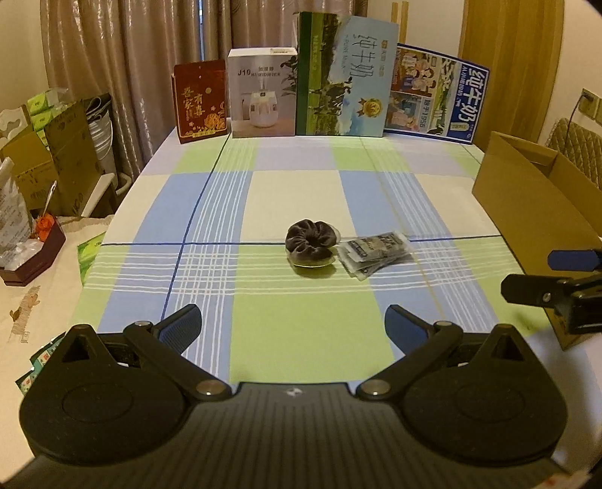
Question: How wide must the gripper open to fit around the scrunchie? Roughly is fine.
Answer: About 0.06 meters, judging by the image.

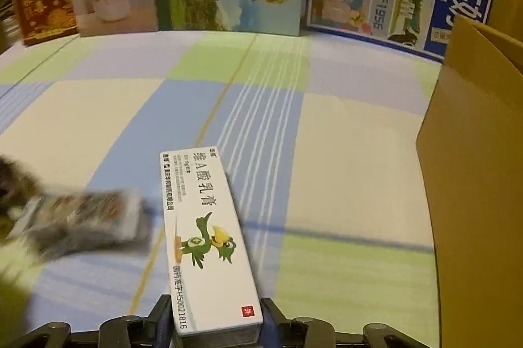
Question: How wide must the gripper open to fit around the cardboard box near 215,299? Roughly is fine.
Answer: About 0.03 meters, judging by the image.

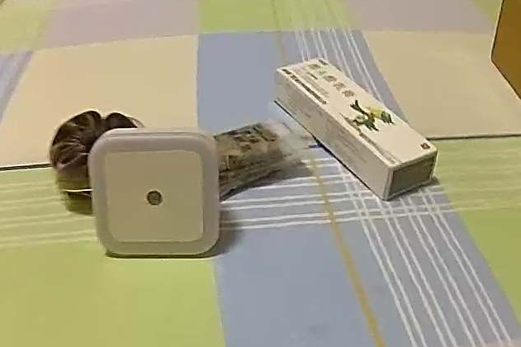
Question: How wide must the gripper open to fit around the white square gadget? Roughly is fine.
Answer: About 0.06 meters, judging by the image.

